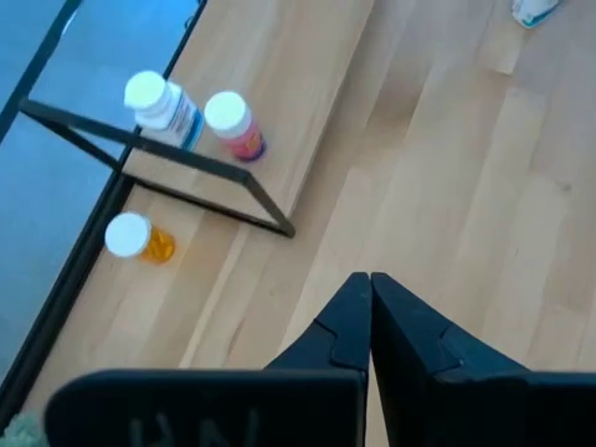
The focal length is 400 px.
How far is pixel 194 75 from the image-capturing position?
0.475 m

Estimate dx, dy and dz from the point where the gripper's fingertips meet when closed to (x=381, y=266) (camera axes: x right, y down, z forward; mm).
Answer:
(72, 26, 318)

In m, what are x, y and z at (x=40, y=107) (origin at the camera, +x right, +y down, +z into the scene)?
(-0.193, -0.087, 0.317)

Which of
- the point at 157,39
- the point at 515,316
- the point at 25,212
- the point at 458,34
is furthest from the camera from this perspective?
the point at 157,39

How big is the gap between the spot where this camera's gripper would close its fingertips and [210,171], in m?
0.199

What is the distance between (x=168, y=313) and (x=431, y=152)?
34.7 centimetres

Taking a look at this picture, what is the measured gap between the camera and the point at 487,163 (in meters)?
0.437

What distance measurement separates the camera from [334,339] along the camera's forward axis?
0.225 feet

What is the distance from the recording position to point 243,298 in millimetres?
443

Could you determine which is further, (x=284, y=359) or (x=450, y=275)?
(x=450, y=275)

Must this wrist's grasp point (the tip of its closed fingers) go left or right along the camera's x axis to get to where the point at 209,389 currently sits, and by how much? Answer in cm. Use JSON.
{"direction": "left", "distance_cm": 2.6}

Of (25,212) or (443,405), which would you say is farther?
(25,212)

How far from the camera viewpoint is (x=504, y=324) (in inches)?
15.34

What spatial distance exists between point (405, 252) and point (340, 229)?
75mm

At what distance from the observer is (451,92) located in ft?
1.531

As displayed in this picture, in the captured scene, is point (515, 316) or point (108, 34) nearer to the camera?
point (515, 316)

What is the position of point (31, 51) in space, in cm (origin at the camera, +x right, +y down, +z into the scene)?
(-104.2, -67.6, 165.6)

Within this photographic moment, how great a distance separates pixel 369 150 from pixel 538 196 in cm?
19.2

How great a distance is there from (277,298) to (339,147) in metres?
0.188

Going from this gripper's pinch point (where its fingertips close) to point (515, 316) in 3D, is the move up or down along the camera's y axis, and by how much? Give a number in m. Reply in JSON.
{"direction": "down", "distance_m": 0.074}

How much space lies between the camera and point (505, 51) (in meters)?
0.469

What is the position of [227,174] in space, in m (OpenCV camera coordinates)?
(-0.047, -0.033, 0.280)

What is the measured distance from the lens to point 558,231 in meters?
0.404

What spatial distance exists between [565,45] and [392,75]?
0.692 ft

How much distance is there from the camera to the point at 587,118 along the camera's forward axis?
43.0cm

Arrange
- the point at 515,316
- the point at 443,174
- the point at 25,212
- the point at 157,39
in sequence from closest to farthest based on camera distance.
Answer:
the point at 515,316 < the point at 443,174 < the point at 25,212 < the point at 157,39

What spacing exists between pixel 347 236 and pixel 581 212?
0.830 feet
